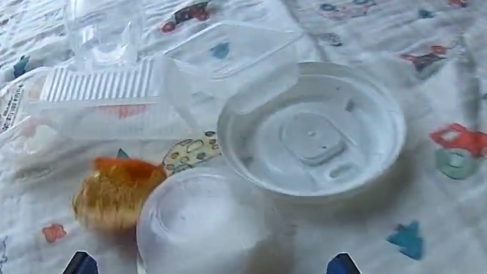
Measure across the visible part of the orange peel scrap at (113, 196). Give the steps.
Actual size ≈ 3.9 cm
Opposite edges: (95, 229), (136, 158)
Apparent size = √((136 - 95)² + (229 - 158)²) = 82 px
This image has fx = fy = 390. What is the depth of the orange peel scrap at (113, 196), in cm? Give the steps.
Depth = focal length · actual size / apparent size = 390 · 3.9 / 82 = 18.5 cm
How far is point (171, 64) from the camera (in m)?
0.188
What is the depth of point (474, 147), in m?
0.173
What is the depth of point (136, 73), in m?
0.183
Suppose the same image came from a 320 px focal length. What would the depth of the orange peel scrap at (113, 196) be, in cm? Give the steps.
Depth = focal length · actual size / apparent size = 320 · 3.9 / 82 = 15.2 cm
